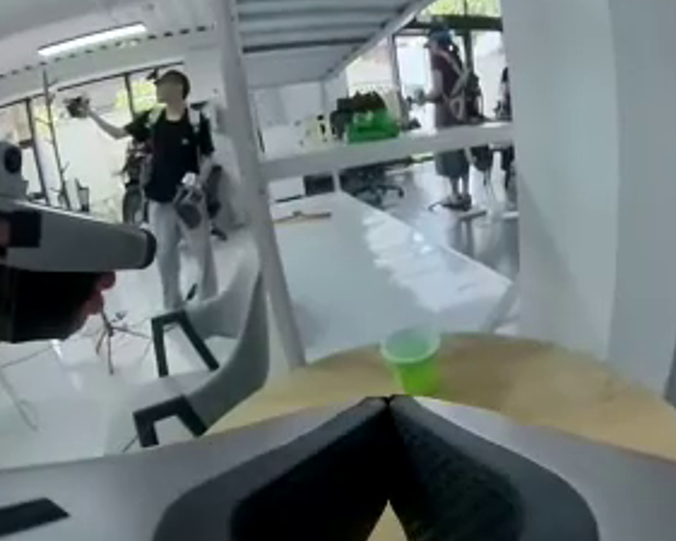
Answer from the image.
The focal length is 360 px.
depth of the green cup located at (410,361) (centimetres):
43.5
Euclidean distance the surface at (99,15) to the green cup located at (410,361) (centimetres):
461.8
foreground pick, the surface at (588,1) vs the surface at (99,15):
surface at (588,1)
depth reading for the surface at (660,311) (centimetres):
49.1
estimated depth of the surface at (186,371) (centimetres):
124.4
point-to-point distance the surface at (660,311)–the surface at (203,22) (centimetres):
533.8
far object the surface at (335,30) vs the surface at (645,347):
surface at (335,30)
